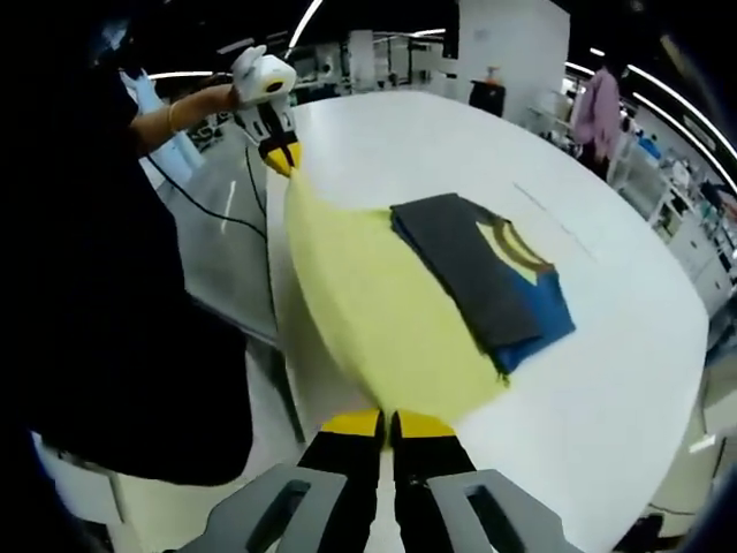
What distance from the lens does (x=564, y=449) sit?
0.598 feet

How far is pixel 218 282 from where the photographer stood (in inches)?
9.60

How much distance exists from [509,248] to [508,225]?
6.7 cm

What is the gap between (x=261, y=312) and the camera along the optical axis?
0.301 metres

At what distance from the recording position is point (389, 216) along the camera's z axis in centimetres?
40.4

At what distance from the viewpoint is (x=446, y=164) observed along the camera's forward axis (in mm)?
541

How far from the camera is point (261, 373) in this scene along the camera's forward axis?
274 millimetres

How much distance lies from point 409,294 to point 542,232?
319 mm

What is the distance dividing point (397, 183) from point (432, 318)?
1.090 feet

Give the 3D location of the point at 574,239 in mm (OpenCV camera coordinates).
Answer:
(397, -118, 382)

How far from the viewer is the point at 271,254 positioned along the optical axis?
1.244ft

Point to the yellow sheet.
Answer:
(380, 317)

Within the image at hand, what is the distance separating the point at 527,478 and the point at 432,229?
0.373 m

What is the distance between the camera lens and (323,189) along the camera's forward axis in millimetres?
481

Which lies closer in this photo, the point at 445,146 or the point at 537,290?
the point at 537,290

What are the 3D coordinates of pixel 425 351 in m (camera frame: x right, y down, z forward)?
(0.046, 0.060, 0.253)

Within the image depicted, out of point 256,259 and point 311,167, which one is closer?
point 256,259

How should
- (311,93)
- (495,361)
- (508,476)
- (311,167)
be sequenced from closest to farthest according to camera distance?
(508,476)
(495,361)
(311,167)
(311,93)
